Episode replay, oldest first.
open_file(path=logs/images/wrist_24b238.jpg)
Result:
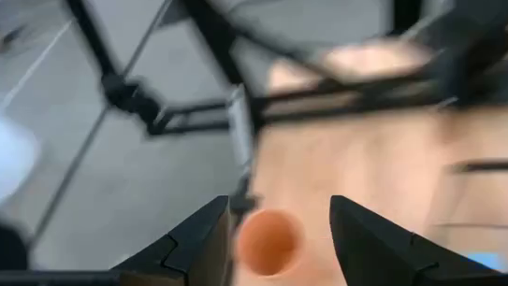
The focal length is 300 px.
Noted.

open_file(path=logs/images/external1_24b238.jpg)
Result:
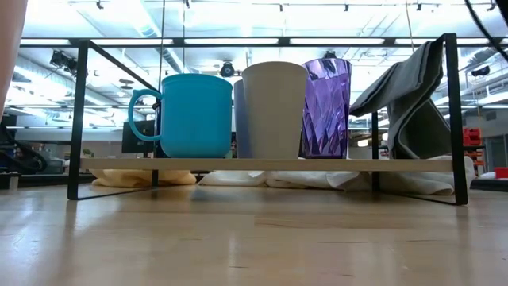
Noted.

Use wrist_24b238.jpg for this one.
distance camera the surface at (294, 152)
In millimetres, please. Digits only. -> 538
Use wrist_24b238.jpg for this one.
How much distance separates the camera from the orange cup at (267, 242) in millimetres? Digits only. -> 356
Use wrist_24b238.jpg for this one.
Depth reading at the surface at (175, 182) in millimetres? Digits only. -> 1702
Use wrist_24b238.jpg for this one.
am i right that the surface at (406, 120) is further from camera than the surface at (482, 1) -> yes
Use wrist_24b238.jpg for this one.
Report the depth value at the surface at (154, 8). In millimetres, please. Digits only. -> 3481
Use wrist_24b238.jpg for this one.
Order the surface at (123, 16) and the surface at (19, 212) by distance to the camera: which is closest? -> surface at (19, 212)
